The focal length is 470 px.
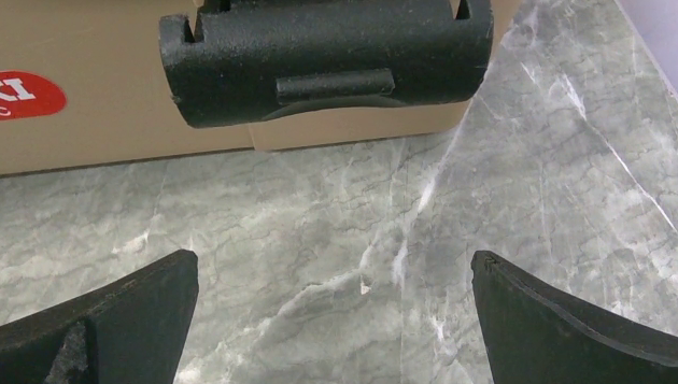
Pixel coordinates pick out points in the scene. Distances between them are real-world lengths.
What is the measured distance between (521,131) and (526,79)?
0.038 m

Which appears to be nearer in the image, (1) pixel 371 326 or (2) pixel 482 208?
(1) pixel 371 326

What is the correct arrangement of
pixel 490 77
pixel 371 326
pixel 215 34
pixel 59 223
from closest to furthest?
pixel 215 34 < pixel 371 326 < pixel 59 223 < pixel 490 77

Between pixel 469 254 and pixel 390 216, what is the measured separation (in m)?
0.041

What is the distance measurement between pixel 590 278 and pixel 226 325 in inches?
6.51

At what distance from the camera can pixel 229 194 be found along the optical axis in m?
0.230

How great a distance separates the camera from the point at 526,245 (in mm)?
218

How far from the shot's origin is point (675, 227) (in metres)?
0.224

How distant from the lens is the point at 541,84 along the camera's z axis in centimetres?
26.6

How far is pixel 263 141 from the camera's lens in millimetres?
224

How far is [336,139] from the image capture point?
233mm

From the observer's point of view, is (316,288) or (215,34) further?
(316,288)

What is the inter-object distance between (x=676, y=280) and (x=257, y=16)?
0.755 ft

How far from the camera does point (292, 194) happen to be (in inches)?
9.06

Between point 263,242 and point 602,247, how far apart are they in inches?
6.33

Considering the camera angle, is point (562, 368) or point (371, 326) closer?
point (562, 368)

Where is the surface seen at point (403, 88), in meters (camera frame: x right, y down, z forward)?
(0.010, -0.017, 0.075)

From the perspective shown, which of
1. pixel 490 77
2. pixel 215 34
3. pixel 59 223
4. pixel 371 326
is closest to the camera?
pixel 215 34

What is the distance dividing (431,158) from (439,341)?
0.303ft

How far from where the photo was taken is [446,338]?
19.7 centimetres

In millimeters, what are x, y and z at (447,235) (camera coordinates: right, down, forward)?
(52, 21, 221)

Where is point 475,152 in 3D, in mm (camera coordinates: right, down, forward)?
(71, -21, 243)

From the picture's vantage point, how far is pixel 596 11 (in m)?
0.295
